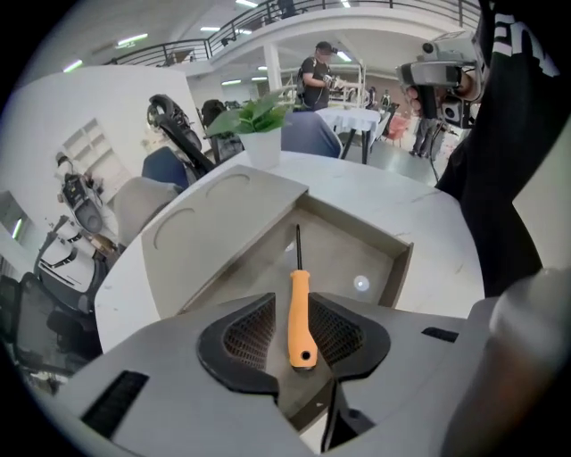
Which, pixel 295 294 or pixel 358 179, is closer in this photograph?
pixel 295 294

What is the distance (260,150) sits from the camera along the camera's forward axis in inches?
11.56

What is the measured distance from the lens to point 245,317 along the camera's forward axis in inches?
2.68

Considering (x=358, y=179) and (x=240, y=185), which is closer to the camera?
(x=240, y=185)

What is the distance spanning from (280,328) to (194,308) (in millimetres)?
117

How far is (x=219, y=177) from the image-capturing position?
0.239 m

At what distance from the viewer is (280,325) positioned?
4.97 inches

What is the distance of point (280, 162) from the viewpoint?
1.179 ft

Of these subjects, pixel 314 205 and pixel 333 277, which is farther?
pixel 314 205

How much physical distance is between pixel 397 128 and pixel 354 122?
104.51 inches

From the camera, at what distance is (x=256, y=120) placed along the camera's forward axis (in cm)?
23.1

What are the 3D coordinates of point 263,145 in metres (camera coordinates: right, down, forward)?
(-0.059, -0.193, 0.283)

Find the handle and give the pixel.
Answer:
[300, 312]

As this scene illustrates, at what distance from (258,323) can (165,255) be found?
0.159m

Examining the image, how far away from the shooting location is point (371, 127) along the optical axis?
2.905ft

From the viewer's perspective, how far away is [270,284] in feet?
0.509

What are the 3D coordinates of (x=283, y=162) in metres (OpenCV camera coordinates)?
(-0.016, -0.180, 0.353)

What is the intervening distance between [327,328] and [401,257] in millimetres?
125
